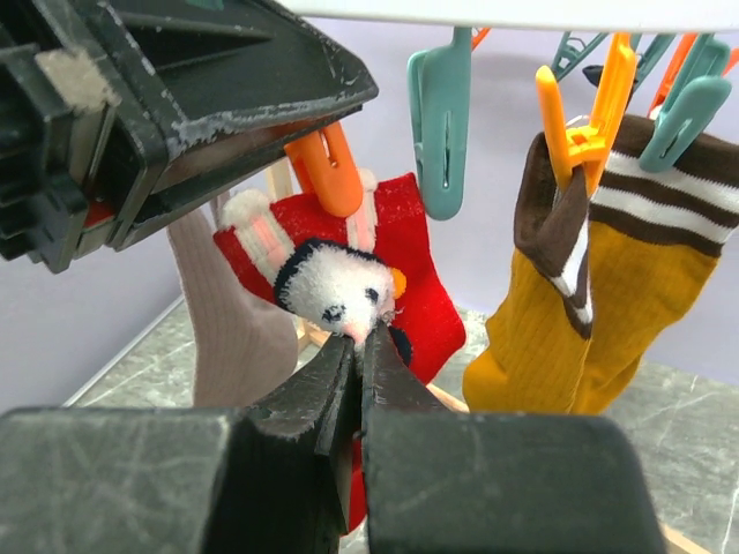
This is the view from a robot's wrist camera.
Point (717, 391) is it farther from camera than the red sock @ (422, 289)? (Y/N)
Y

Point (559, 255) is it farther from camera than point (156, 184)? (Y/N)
Y

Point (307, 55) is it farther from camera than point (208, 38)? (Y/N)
Y

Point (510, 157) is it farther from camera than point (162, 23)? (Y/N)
Y

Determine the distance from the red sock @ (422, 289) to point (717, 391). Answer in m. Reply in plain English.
The distance is about 0.583 m.

